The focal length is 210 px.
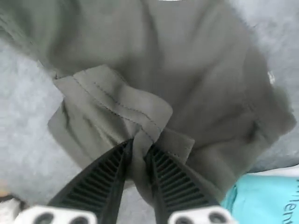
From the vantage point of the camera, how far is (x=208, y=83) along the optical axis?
0.634 feet

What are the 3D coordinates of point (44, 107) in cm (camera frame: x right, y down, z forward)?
(-10.8, -0.5, 20.8)

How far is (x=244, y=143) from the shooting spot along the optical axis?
206 millimetres

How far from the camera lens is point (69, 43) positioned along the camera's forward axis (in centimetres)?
17.7

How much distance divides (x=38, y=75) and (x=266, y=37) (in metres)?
0.212

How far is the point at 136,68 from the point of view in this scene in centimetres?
18.6

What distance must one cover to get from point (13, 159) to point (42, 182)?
0.039 meters

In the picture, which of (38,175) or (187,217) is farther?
(38,175)

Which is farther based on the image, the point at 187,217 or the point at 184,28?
the point at 184,28

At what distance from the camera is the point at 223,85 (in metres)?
0.194

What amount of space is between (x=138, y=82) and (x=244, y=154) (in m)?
0.122

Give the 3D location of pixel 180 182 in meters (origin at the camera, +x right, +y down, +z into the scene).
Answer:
(0.012, 0.032, 0.095)

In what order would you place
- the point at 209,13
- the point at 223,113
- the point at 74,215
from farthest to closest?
the point at 223,113, the point at 209,13, the point at 74,215

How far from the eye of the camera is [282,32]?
19.3cm

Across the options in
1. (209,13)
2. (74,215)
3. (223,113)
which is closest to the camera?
(74,215)

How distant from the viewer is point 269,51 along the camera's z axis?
0.651ft

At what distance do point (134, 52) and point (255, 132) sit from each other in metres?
0.140

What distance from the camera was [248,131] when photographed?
0.686 ft

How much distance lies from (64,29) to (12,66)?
0.064m

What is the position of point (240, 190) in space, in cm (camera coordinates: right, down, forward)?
(8.5, 7.7, 20.6)

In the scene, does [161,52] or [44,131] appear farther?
[44,131]

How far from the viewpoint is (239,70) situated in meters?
0.192

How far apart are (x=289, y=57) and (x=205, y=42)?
88mm
